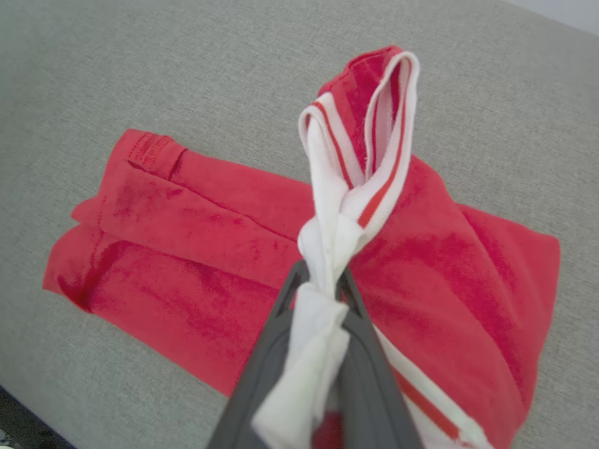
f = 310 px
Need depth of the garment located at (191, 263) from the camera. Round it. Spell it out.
seventeen centimetres
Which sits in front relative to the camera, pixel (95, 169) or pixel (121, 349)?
pixel (121, 349)
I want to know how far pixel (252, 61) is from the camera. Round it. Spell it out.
twenty-three centimetres
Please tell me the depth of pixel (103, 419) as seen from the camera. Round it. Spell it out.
seventeen centimetres
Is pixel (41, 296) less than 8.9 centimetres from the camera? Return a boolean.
false
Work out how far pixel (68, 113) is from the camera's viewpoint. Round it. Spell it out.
twenty-three centimetres
